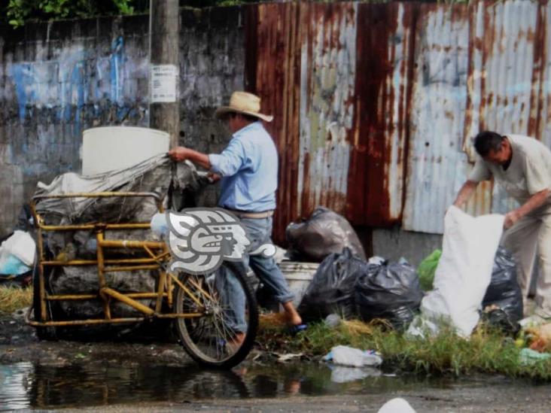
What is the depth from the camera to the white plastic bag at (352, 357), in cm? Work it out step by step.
Edges: (327, 353), (381, 362)
True span across the line of sight ≈ 35.4 cm
Apparent span = √((381 - 327)² + (362 - 353)²) = 55 px
Focal length ≈ 2000 px
Depth = focal length × true span / apparent span = 2000 × 35.4 / 55 = 1287.3 cm
